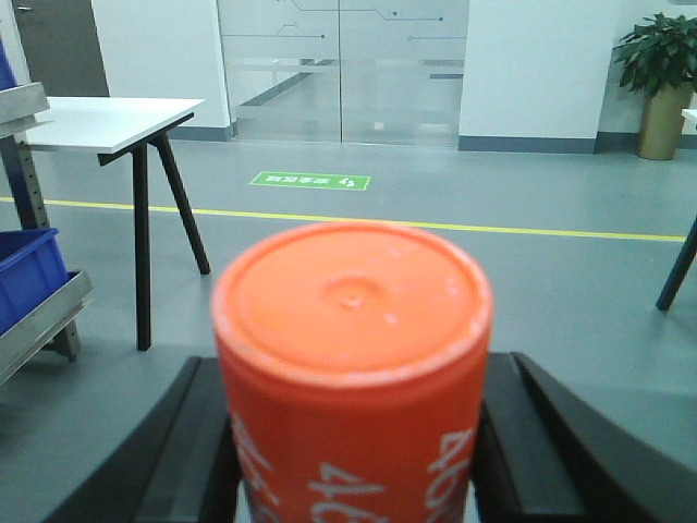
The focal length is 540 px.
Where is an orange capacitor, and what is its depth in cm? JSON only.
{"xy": [351, 328], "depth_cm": 7.9}
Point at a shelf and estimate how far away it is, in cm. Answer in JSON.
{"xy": [38, 320], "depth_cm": 139.3}
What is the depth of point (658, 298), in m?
2.084
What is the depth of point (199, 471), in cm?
7.8
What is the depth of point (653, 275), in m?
2.243
